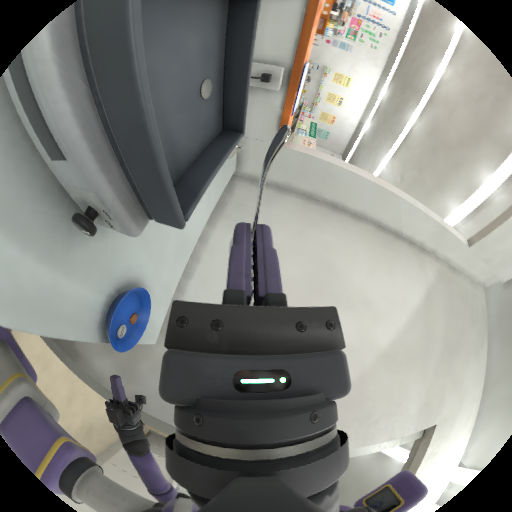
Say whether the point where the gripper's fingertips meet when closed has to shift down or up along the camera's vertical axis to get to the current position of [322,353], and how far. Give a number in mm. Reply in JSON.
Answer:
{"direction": "down", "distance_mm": 52}

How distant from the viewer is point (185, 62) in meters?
0.083

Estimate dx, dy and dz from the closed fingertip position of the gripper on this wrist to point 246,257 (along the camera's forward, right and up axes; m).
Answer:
(-0.028, -0.002, -0.017)

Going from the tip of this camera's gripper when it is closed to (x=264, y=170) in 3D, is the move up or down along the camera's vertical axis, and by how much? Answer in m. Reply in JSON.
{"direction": "up", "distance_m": 0.017}

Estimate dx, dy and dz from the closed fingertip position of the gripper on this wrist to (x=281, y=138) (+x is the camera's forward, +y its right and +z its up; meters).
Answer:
(-0.077, 0.011, 0.022)

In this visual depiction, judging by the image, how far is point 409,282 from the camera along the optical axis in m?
0.608

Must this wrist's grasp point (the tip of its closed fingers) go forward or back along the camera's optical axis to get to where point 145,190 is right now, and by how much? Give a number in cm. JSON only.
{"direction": "back", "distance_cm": 1.9}

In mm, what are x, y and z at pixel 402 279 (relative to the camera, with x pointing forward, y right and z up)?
(609, 606, -97)

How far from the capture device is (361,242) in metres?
0.655

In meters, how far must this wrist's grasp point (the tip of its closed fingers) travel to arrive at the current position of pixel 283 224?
0.531

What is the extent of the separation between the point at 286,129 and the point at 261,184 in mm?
28

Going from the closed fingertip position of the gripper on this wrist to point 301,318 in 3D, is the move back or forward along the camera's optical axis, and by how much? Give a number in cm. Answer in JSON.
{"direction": "back", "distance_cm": 6.0}

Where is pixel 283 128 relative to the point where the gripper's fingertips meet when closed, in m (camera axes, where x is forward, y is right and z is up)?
(-0.077, 0.012, 0.026)

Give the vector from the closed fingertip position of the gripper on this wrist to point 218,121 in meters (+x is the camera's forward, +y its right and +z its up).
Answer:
(0.064, -0.045, 0.154)

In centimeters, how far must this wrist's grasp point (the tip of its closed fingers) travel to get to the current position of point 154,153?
8.1

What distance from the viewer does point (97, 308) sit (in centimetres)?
18.3

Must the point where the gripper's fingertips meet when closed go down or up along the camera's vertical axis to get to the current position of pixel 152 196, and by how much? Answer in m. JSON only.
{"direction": "up", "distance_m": 0.026}

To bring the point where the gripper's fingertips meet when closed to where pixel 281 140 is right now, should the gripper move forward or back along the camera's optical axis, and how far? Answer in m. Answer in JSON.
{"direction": "back", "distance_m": 0.077}
